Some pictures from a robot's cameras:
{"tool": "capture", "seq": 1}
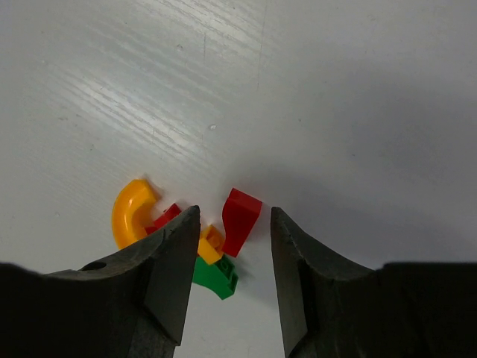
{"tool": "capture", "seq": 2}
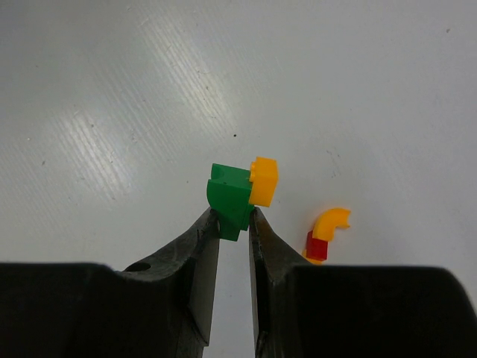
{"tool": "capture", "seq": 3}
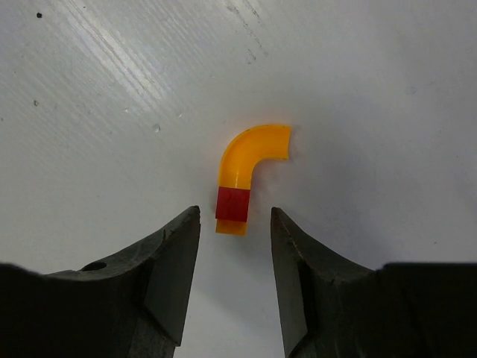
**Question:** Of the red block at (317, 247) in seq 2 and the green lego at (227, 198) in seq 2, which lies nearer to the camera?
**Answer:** the green lego

